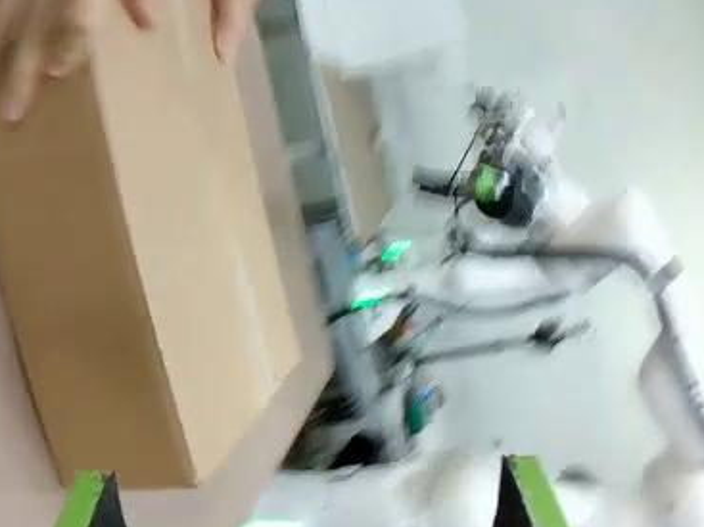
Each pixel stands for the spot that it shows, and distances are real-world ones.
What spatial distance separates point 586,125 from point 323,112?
4.918 feet

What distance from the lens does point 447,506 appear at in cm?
90.9

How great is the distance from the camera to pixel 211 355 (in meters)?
0.450

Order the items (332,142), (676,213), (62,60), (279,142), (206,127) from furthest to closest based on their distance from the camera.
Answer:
(676,213), (332,142), (279,142), (206,127), (62,60)

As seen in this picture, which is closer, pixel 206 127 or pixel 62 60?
pixel 62 60

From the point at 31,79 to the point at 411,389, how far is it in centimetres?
196.4

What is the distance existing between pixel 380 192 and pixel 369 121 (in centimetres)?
26.1

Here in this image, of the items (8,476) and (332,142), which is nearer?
(8,476)

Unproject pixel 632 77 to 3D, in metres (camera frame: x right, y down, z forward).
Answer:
(1.231, -0.794, 2.799)

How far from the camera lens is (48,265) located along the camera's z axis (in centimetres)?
38.2

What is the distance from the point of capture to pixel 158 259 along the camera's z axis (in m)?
0.398

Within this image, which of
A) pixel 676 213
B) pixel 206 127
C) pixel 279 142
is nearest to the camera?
pixel 206 127

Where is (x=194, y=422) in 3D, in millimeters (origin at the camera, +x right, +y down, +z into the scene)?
(-94, 97, 408)

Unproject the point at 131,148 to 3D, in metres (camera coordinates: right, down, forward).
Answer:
(-0.127, -0.067, 0.386)

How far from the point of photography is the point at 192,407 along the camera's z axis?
1.352 feet

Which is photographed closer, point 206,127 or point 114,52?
point 114,52

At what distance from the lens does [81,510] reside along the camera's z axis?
4.47 inches

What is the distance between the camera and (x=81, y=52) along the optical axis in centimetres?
34.7

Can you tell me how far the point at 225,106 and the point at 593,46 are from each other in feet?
8.762

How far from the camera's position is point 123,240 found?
37.2cm

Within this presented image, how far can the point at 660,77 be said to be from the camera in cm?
276.5

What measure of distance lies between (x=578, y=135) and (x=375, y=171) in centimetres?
110.9

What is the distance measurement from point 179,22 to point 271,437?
19.74 inches
